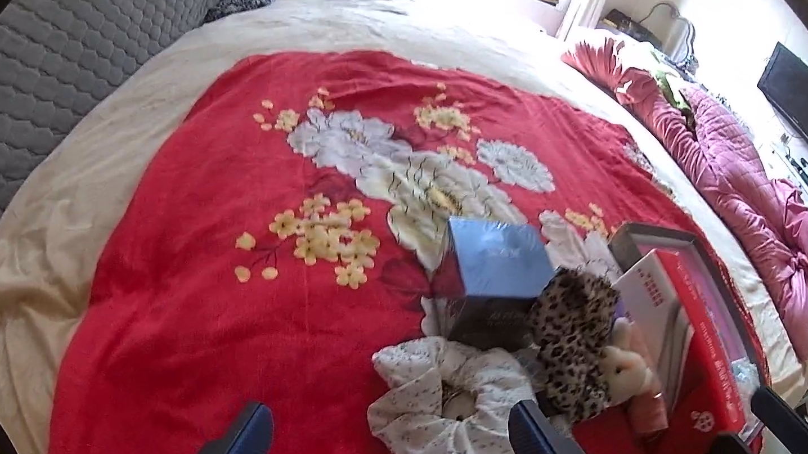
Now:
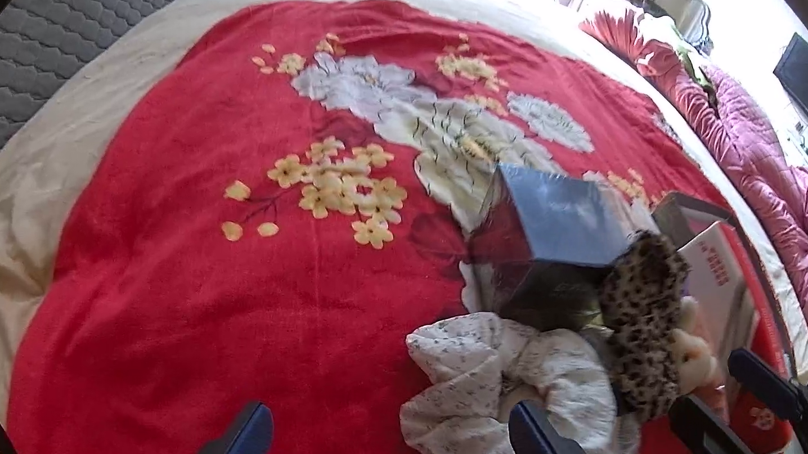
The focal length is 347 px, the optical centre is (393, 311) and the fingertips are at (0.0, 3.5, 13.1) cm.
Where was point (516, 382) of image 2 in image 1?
[458, 389]
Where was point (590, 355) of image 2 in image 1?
[515, 368]
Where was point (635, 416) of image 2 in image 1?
[564, 417]
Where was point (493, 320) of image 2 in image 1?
[439, 342]
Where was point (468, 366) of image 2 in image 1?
[414, 375]
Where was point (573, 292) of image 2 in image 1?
[507, 319]
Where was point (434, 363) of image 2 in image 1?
[390, 373]
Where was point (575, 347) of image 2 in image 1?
[503, 361]
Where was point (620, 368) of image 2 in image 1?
[547, 378]
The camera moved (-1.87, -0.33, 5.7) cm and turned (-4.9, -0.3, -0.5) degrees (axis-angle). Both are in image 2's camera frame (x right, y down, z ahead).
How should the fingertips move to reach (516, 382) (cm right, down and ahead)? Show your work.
Same point in image 1: (458, 389)
Lens distortion: too large to triangulate
Depth by eye ~ 15.7 cm
Right of the camera ~ 5.9 cm
Down from the camera ~ 3.4 cm
From the fingertips = (right, down, depth) - fingertips = (5.9, 3.4, 15.7) - (0.0, 3.5, 13.1) = (5.9, -0.1, 2.6) cm
Is that point where the fingertips would close? no
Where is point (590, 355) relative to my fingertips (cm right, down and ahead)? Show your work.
Same point in image 1: (515, 368)
Lens distortion: too large to triangulate
Depth by eye ~ 14.5 cm
Right of the camera ~ 9.4 cm
Down from the camera ~ 2.1 cm
From the fingertips = (right, down, depth) - fingertips = (9.4, 2.1, 14.5) - (0.0, 3.5, 13.1) = (9.4, -1.4, 1.4) cm
Is that point where the fingertips would close? no
